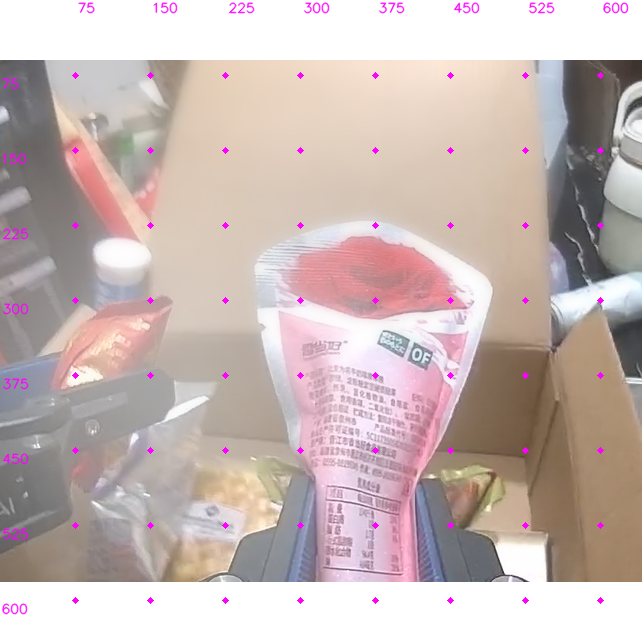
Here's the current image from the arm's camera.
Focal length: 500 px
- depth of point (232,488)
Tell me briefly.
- Approximately 25.2 cm.
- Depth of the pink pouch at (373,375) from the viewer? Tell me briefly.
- Close to 12.8 cm.
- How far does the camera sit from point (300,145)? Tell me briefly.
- Estimated at 27.3 cm.
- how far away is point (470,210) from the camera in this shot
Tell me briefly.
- Close to 24.3 cm.
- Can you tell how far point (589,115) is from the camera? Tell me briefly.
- About 77.5 cm from the camera.
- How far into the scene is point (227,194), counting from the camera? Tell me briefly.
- Point (227,194) sits about 28.0 cm away.
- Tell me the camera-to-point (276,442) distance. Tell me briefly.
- I'd estimate 31.0 cm.
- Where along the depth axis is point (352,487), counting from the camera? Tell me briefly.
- Roughly 11.0 cm.
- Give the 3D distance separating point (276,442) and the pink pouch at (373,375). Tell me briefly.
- Estimated: 19.7 cm.
